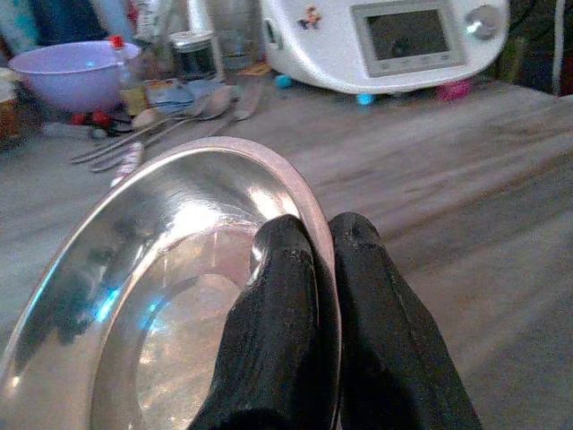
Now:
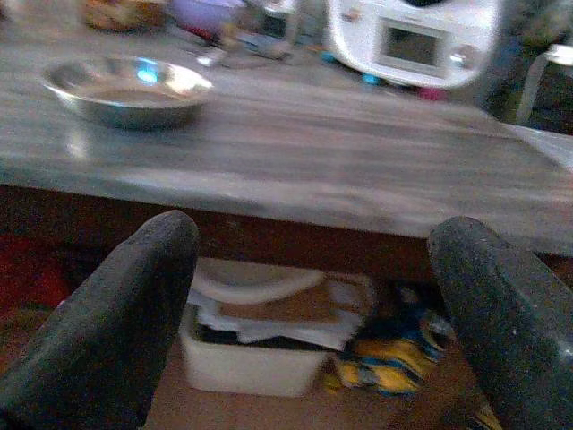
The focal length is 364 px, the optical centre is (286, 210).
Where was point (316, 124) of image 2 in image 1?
hidden
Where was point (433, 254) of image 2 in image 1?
on the gripper
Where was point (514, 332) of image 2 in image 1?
on the gripper
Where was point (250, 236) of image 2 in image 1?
out of view
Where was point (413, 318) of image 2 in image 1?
hidden
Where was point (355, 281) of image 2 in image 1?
hidden
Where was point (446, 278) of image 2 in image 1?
on the gripper
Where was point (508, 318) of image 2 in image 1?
on the gripper
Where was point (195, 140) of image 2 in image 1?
out of view
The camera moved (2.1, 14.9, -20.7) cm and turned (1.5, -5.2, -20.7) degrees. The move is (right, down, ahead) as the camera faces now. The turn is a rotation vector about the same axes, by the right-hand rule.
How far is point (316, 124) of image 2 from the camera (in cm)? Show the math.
Same point in image 1: hidden, so can't triangulate
Depth ≈ 38.8 cm
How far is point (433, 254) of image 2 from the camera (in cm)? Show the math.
Same point in image 1: it moves with the camera, so can't triangulate
Depth ≈ 10.1 cm
